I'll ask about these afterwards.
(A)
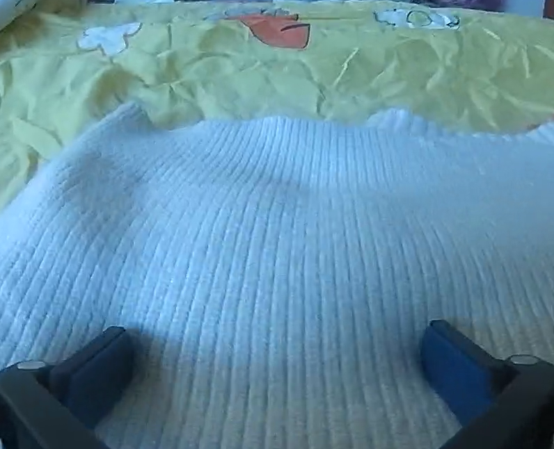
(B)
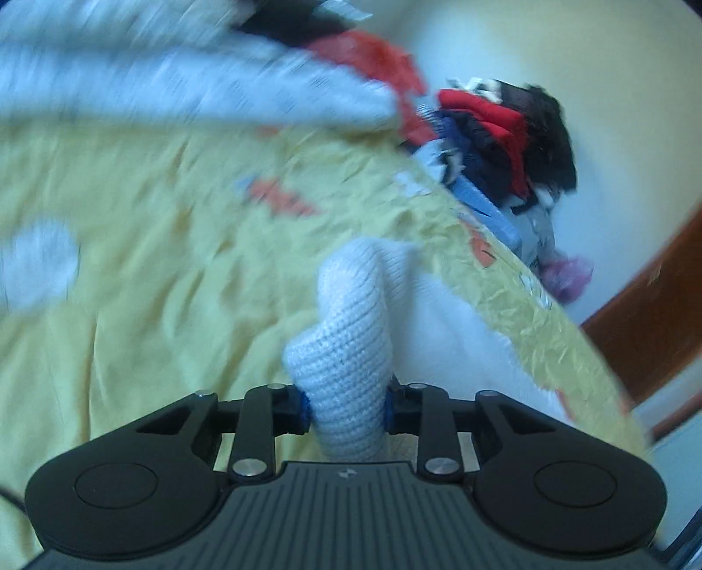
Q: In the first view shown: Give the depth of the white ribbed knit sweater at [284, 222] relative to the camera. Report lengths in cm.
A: 18.2 cm
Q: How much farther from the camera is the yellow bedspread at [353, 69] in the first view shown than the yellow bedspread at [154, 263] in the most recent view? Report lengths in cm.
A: 20.6 cm
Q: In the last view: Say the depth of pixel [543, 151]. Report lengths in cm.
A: 150.0 cm
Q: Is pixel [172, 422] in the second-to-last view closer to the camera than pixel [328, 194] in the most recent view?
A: Yes
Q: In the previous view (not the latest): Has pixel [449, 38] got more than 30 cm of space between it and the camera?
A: Yes
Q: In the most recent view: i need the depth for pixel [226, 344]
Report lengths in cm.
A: 17.9 cm
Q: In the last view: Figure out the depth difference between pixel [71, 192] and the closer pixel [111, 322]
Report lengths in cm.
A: 2.6 cm
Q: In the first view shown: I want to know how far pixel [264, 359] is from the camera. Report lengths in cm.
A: 13.5 cm
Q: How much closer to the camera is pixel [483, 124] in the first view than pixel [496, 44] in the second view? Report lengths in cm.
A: 136.5 cm
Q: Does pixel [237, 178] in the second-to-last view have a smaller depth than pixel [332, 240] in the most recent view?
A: Yes
